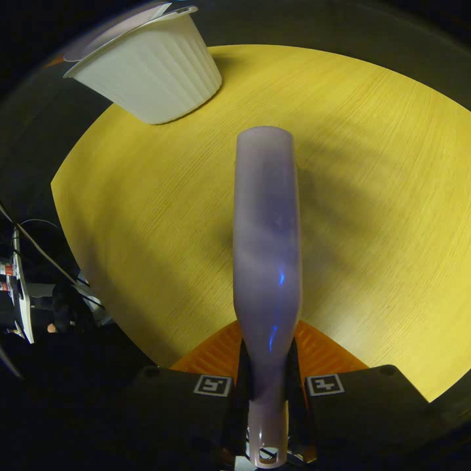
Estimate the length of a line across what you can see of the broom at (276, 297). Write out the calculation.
Real size ≈ 3.2 cm
Edge pixels: (233, 297), (300, 297)
Size in the image = 300 - 233 = 67 px
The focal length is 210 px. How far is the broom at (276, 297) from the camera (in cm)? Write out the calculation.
Depth = focal length · real size / size in the image = 210 · 3.2 / 67 = 10.0 cm
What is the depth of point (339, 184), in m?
0.150
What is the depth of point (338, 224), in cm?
14.7
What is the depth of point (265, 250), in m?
0.095
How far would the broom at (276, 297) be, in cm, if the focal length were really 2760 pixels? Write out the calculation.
Depth = focal length · real size / size in the image = 2760 · 3.2 / 67 = 131.8 cm
